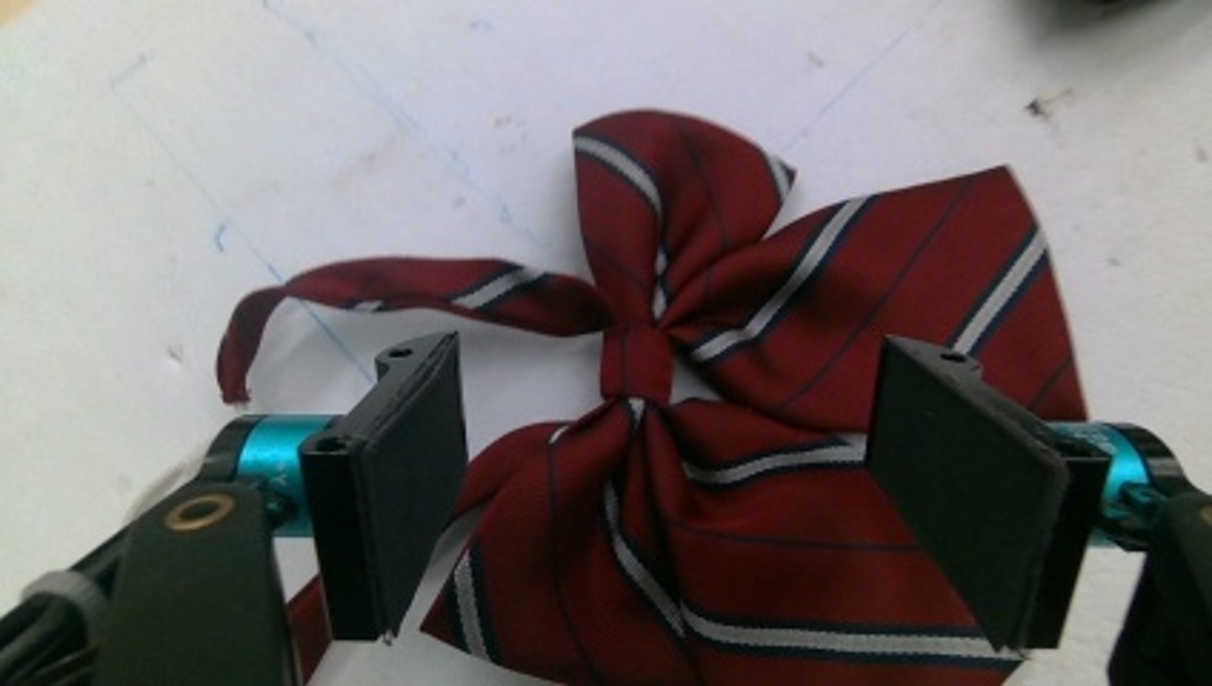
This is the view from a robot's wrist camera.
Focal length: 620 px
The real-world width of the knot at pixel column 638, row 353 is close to 0.6 in.
